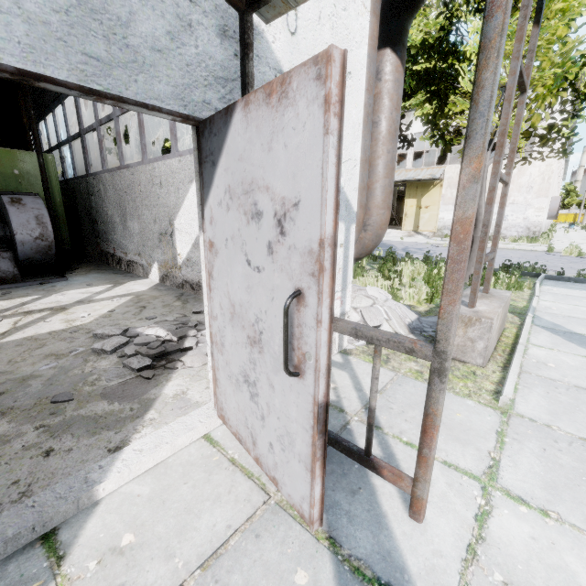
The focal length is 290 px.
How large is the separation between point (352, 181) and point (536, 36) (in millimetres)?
2950

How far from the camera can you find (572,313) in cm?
543

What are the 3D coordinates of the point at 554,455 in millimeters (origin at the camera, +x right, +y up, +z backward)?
(1957, -1217, -2193)

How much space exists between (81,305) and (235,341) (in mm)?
4707

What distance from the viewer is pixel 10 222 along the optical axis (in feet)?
19.9

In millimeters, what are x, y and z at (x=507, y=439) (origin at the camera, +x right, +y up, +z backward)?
(1722, -1171, -2350)

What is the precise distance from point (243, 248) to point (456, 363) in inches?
124

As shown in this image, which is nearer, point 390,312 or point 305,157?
point 305,157

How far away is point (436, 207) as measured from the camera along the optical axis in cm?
2327

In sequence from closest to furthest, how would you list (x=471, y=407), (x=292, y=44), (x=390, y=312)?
1. (x=292, y=44)
2. (x=471, y=407)
3. (x=390, y=312)

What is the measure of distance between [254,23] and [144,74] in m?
0.97

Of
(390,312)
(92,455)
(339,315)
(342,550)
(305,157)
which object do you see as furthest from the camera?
(390,312)

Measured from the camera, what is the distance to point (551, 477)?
2.01 meters

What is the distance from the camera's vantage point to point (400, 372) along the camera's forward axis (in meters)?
3.33

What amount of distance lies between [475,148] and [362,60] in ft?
8.51

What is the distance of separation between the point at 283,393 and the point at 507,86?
384 cm

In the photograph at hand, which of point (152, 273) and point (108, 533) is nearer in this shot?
point (108, 533)

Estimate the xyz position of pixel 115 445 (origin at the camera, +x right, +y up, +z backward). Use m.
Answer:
(-1.27, -1.10, -2.11)

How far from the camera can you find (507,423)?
253 centimetres

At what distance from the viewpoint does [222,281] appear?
194 cm

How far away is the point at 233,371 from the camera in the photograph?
204cm

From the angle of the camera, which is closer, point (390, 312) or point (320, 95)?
point (320, 95)

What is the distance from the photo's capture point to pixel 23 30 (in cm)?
122
